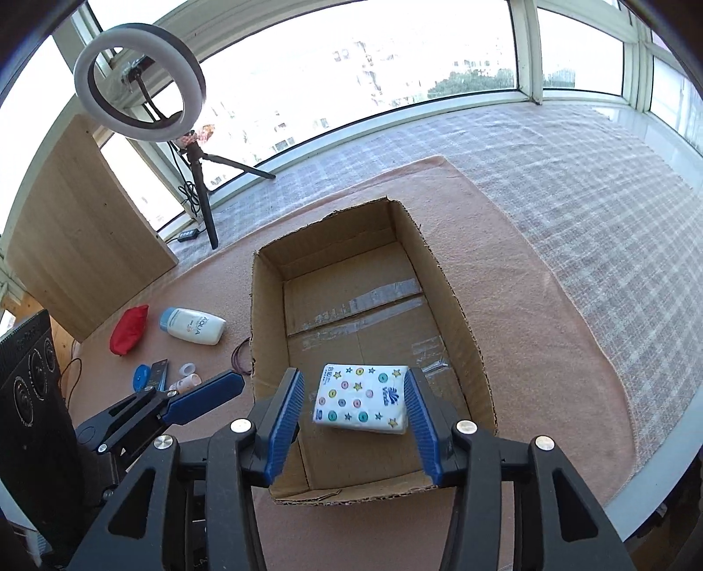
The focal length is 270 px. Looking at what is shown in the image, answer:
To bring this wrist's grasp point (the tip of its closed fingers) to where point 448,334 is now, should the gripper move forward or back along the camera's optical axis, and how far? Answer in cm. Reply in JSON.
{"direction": "forward", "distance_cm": 8.9}

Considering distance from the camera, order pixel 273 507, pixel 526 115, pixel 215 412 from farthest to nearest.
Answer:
pixel 526 115 > pixel 215 412 > pixel 273 507

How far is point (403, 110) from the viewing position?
502 mm

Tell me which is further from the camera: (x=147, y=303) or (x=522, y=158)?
(x=147, y=303)

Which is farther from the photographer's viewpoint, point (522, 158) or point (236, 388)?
point (522, 158)

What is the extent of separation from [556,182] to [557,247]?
0.132m

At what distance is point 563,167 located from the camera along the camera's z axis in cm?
29.5

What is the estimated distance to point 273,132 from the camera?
585 millimetres

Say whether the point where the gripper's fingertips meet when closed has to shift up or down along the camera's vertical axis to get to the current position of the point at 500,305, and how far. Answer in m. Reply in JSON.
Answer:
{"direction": "up", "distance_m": 0.030}

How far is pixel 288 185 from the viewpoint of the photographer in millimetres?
472

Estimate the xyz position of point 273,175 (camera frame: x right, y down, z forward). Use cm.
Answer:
(-16.6, -26.0, 51.0)

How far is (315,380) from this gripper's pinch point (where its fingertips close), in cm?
14.4

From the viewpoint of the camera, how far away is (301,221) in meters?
0.397

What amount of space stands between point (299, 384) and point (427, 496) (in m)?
0.169

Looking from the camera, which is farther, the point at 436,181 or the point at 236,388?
the point at 436,181

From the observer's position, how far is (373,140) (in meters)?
0.462

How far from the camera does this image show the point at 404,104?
528 millimetres

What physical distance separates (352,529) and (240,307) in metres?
0.300

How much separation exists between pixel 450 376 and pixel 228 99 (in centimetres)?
74.5

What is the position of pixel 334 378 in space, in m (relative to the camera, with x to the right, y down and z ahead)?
(-0.015, 0.063, 0.211)

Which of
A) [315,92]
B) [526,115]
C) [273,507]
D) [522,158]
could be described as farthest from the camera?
[315,92]

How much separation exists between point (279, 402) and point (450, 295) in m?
0.153

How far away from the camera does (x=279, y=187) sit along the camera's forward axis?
47.7 cm

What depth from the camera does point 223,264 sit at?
40.9 centimetres

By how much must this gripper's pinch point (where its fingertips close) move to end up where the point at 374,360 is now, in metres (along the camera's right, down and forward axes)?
(0.019, 0.021, 0.121)

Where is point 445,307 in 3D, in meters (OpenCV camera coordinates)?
(0.076, 0.007, 0.215)

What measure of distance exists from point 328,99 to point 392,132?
0.214 meters
